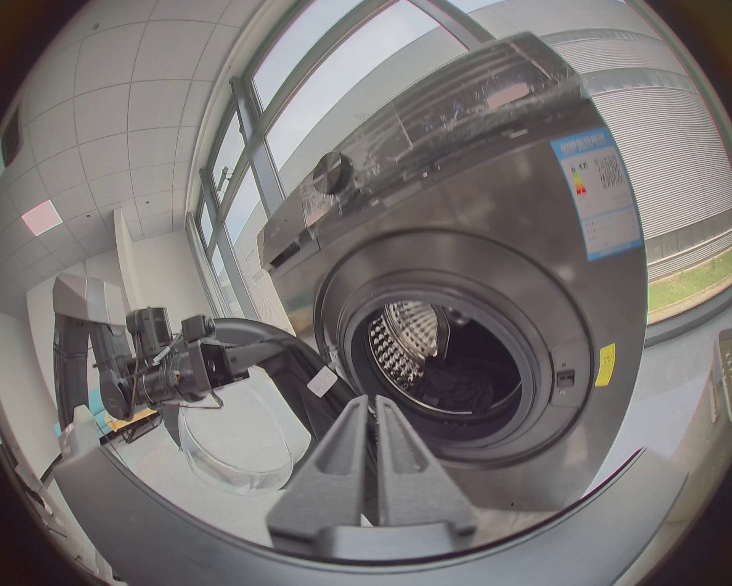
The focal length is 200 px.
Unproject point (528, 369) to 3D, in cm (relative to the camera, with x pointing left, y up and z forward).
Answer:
(-18.6, -8.8, 18.1)

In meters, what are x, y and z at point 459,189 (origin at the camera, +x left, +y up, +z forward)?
(-0.087, 0.097, 0.163)

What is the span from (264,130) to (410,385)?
1.91 meters

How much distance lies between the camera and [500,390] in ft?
1.00

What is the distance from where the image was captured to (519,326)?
179mm

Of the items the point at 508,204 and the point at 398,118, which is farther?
the point at 398,118

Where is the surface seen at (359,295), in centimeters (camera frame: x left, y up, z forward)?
(1.1, -0.4, 29.5)

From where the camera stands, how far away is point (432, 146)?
156mm

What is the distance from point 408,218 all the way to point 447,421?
382mm

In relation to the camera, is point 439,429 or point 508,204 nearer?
point 508,204

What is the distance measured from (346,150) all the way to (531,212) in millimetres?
216

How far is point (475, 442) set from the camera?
260 millimetres

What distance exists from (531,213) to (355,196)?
0.19 metres

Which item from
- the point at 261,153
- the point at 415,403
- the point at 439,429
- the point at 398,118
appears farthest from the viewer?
the point at 261,153

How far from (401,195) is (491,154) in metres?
0.10

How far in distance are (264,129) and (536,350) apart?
6.415ft

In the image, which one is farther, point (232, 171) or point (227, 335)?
point (232, 171)

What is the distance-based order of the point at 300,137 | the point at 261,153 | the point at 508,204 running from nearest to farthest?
the point at 508,204
the point at 300,137
the point at 261,153

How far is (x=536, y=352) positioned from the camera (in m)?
0.17

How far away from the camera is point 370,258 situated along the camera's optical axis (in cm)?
25.6

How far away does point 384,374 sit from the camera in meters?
0.42

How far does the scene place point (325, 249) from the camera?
0.951ft

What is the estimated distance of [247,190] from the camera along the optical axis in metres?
1.56
